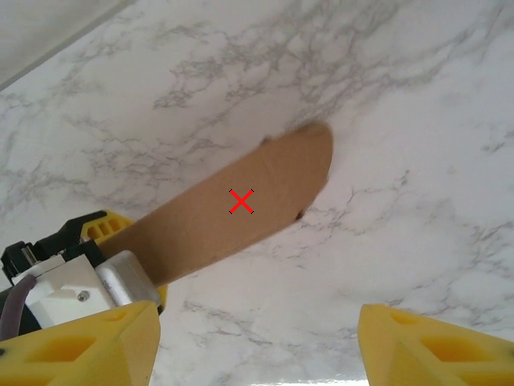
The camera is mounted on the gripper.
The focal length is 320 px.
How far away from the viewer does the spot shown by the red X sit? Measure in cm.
Roughly 20.9 centimeters
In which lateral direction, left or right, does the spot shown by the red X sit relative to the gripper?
Left
